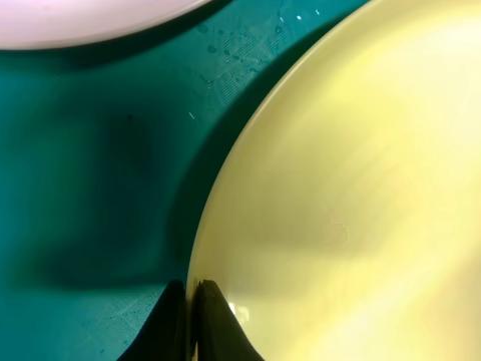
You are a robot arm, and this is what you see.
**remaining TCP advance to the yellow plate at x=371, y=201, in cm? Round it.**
2 centimetres

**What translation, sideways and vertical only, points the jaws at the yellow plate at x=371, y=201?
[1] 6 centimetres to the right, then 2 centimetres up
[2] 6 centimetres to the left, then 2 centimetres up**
1

